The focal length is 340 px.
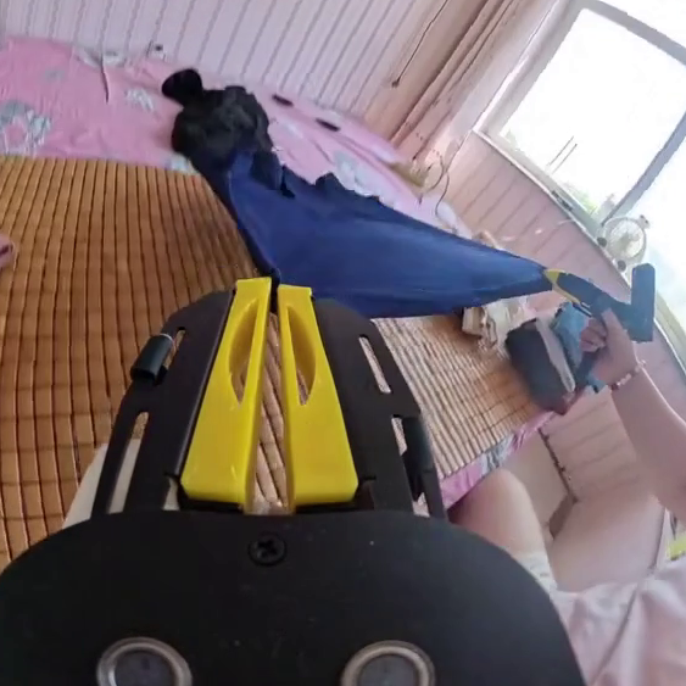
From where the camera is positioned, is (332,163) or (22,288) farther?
(332,163)

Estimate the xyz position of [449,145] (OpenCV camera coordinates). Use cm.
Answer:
(74.9, -125.3, 197.9)

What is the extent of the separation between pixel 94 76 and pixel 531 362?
1.776m

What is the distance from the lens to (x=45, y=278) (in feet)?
1.244

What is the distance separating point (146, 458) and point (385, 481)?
0.050 m

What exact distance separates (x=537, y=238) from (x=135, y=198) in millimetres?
2012

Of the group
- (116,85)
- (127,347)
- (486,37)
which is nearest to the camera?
(127,347)

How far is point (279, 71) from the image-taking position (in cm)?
149.1

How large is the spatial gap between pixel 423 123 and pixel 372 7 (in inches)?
34.52

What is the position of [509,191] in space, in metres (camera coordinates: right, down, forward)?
(1.058, -0.866, 1.858)

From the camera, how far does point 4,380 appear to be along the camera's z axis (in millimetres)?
285

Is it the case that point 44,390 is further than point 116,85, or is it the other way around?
point 116,85

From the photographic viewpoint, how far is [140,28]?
0.950m

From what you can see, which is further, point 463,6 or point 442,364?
point 463,6

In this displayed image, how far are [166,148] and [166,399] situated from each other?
0.946m

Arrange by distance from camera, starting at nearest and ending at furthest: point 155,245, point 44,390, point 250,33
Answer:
point 44,390
point 155,245
point 250,33

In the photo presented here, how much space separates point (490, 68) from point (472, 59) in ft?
0.500

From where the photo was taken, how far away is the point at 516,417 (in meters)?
0.853

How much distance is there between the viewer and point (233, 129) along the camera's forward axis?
83.6cm

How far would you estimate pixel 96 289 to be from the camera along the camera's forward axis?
1.399 feet

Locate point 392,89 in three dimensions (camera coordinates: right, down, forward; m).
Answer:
(0.402, -1.647, 1.878)

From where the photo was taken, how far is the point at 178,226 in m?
0.595

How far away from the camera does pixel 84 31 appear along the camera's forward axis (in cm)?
80.8
